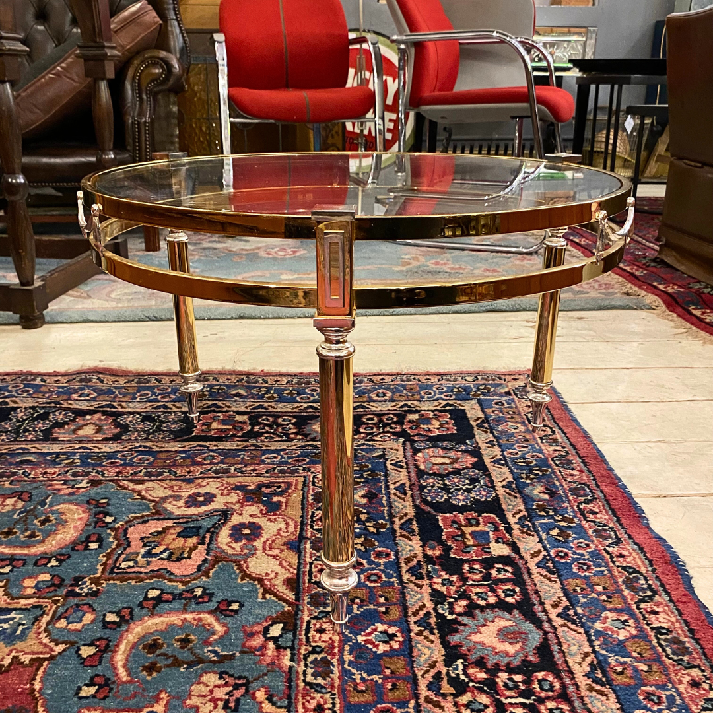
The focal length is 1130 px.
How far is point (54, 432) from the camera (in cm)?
232.2
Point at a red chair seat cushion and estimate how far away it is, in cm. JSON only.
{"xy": [508, 96], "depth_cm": 386.9}
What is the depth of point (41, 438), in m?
2.294
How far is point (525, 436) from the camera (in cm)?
230.6
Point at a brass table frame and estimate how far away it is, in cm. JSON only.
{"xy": [346, 304], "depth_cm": 150.2}
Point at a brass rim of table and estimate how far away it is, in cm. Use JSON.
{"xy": [364, 224], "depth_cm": 148.4}
